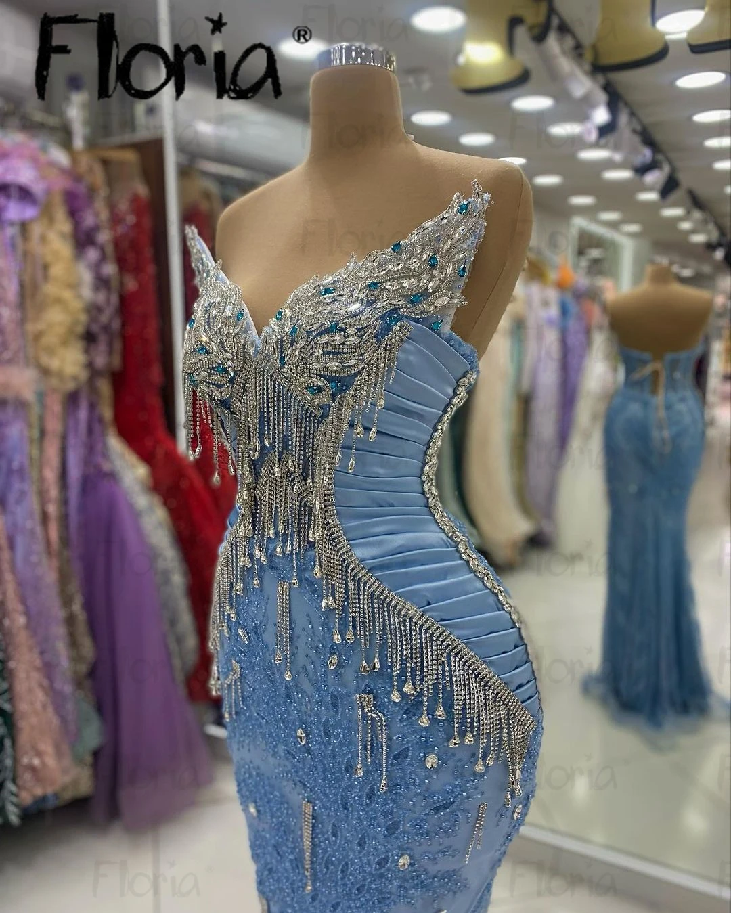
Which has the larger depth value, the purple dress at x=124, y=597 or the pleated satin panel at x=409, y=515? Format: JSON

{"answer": "purple dress"}

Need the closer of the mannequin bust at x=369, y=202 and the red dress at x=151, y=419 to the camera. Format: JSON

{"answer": "mannequin bust"}

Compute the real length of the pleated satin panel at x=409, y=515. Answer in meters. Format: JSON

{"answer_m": 0.476}

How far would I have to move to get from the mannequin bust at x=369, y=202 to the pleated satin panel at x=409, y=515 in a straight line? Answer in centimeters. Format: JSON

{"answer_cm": 39.1}

